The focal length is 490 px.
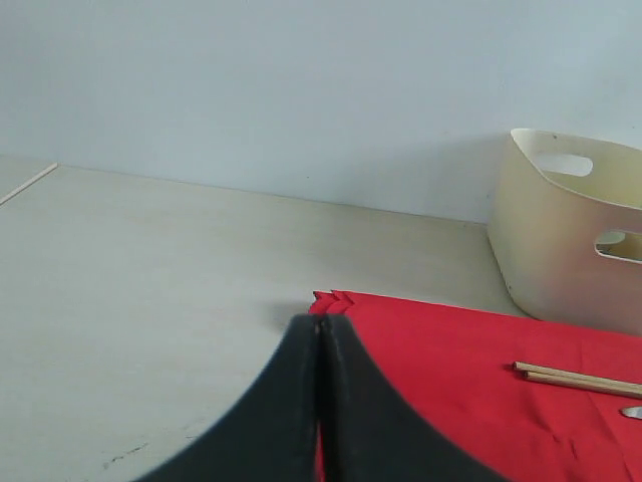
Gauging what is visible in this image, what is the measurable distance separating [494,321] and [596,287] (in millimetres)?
102

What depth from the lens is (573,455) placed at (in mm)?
350

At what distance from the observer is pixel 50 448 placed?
0.324 m

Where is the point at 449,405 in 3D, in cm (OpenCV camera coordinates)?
(9.9, 14.2, 37.8)

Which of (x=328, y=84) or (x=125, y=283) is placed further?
(x=328, y=84)

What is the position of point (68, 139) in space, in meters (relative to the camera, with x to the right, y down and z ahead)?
(-0.349, -0.111, 0.694)

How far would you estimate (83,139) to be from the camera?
69.3cm

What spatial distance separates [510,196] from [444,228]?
0.119 m

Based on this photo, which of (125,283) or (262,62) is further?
(262,62)

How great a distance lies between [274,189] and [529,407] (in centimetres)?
43.5

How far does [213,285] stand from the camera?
496mm

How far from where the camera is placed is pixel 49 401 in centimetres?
35.5

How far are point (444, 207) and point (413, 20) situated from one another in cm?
25.4

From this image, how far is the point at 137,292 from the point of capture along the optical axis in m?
0.472

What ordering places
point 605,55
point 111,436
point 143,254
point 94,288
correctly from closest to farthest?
point 111,436
point 94,288
point 143,254
point 605,55

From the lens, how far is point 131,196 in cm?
65.1

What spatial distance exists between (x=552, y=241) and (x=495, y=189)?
21.0 cm

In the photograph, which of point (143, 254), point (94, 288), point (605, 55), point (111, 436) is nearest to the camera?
point (111, 436)

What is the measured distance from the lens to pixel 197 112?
665 millimetres

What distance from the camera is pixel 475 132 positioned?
648 millimetres

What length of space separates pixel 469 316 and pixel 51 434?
36.4 cm

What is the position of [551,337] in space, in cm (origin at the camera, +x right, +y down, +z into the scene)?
(22.0, 11.3, 47.2)

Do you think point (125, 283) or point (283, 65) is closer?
point (125, 283)
